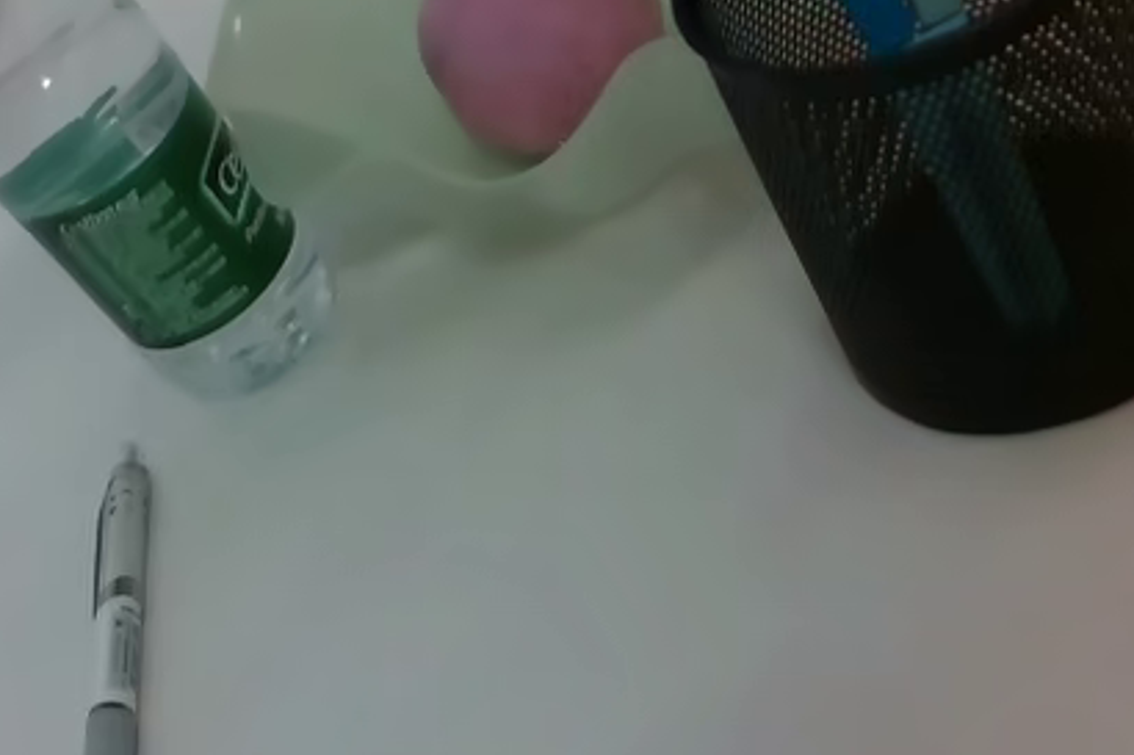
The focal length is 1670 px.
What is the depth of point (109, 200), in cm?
42.0
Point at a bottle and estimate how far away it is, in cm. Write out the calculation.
Position in the image: (67, 106)
Endpoints: (25, 225), (188, 72)
Size in the image = √((188 − 25)² + (225 − 72)²) = 224 px
Physical size ≈ 5.7 cm
Depth = focal length × physical size / size in the image = 1670 × 5.7 / 224 = 42.5 cm
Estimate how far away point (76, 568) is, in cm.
46.9
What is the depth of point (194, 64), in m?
0.617
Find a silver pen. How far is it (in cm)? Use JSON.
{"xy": [123, 529], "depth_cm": 45.6}
